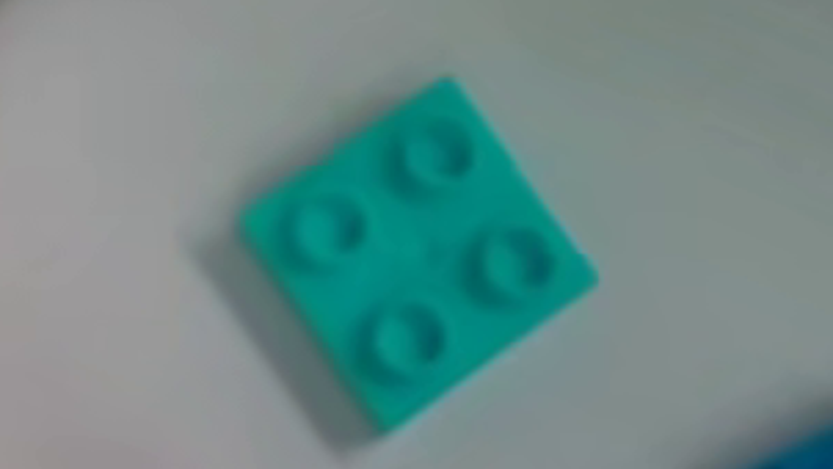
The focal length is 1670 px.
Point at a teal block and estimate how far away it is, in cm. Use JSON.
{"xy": [415, 252], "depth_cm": 19.7}
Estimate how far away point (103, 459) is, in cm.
19.4
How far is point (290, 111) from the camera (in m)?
0.209
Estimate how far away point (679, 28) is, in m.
0.223
